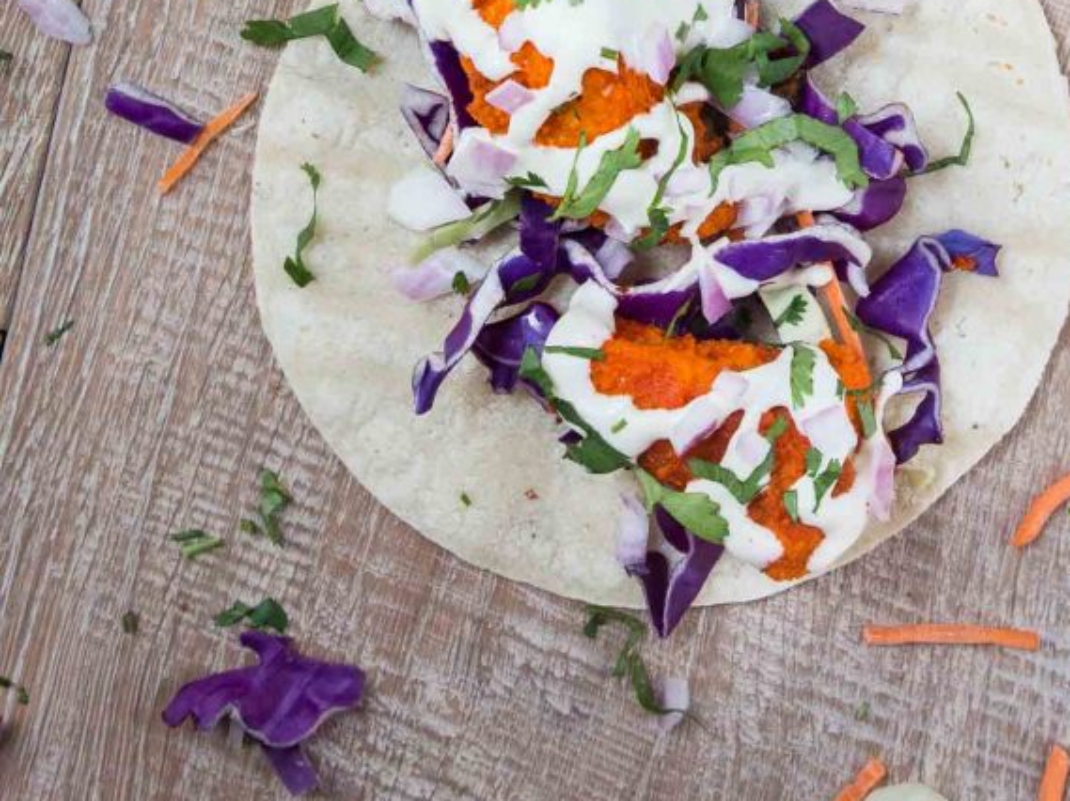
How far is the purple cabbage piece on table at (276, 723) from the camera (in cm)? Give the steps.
Edges: (168, 701), (317, 783)
Real size: about 2.9 cm
Size in pixels = sqrt((317 - 168)^2 + (783 - 701)^2) = 170 px
Focal length: about 4450 px
Distance = focal length * real size / size in pixels = 4450 * 2.9 / 170 = 75.9 cm
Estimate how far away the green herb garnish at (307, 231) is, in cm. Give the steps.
Edges: (306, 162), (298, 287)
Real size: about 2.2 cm
Size in pixels = sqrt((306 - 298)^2 + (287 - 162)^2) = 125 px
Distance = focal length * real size / size in pixels = 4450 * 2.2 / 125 = 78.3 cm
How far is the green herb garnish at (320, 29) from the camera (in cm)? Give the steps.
Edges: (241, 29), (379, 60)
Real size: about 2.4 cm
Size in pixels = sqrt((379 - 241)^2 + (60 - 29)^2) = 141 px
Distance = focal length * real size / size in pixels = 4450 * 2.4 / 141 = 75.7 cm
